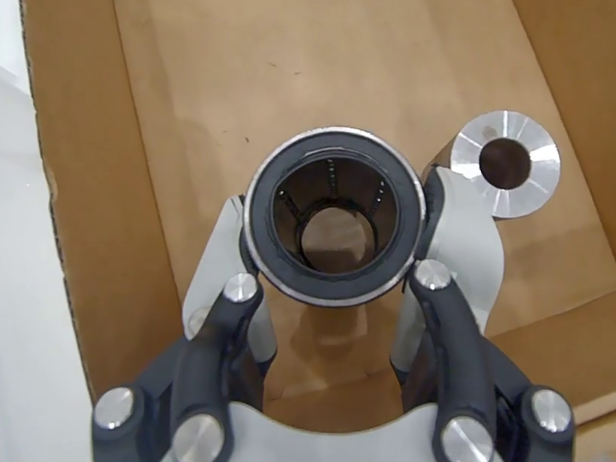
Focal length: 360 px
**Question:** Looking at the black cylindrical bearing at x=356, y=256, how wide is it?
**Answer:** roughly 5.1 cm

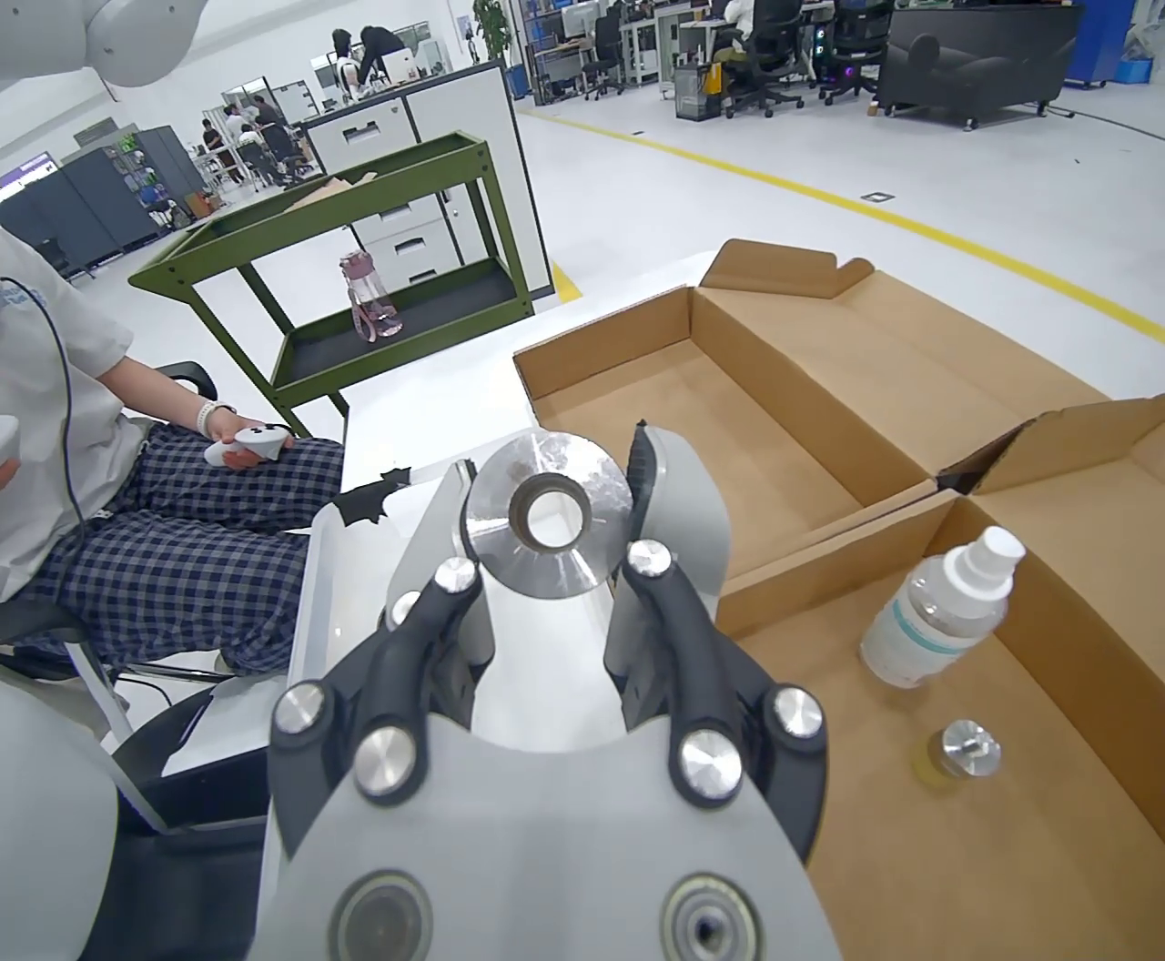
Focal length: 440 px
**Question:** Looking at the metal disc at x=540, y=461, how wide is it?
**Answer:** roughly 4.1 cm

